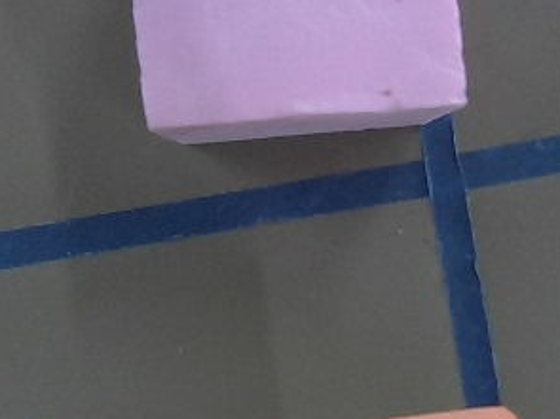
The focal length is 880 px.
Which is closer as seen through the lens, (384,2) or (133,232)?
(384,2)

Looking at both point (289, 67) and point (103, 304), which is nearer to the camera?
point (289, 67)

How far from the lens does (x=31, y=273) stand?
0.742ft

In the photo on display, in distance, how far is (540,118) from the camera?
225 millimetres

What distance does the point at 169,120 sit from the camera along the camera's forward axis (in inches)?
6.60

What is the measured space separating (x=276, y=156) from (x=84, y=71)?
5.2 centimetres

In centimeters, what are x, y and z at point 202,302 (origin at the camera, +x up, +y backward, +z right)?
(-2.4, -22.6, -2.0)

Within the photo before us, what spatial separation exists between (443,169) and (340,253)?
0.112 feet

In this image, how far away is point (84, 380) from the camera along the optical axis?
227mm

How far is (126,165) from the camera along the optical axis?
225 millimetres

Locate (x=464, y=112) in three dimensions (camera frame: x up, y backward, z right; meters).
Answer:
(0.025, -0.225, 0.047)

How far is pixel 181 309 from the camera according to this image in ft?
0.743

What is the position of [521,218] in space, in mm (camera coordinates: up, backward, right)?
(-2, -225, 62)

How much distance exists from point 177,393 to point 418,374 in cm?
6.3

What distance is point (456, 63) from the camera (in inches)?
6.56

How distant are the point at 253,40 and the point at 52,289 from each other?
95mm

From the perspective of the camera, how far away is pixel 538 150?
225 mm

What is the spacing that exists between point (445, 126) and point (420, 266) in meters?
0.037

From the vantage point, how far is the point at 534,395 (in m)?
0.227

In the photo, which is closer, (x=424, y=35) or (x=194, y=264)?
(x=424, y=35)

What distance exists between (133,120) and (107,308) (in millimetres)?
48
